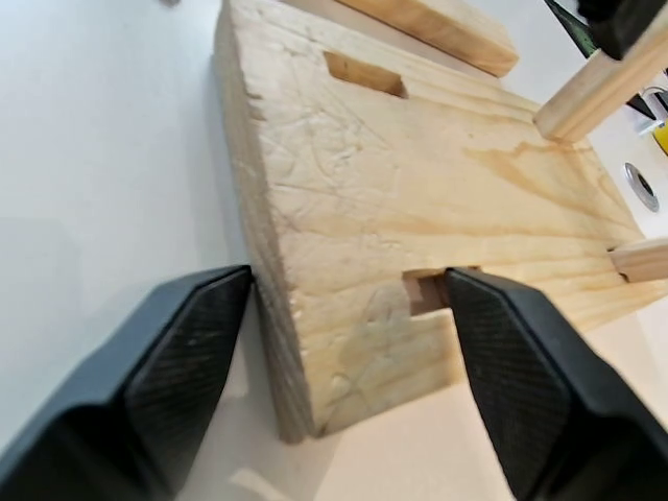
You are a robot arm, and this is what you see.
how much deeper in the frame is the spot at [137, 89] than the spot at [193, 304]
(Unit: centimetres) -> approx. 3.5 centimetres
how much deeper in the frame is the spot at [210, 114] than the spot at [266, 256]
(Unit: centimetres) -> approx. 2.7 centimetres
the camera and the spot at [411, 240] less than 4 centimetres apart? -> no
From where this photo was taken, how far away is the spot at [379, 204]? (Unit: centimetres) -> approx. 10.0 centimetres
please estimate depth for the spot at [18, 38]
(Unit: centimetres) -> approx. 8.9 centimetres
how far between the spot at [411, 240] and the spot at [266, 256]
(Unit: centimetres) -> approx. 4.6 centimetres
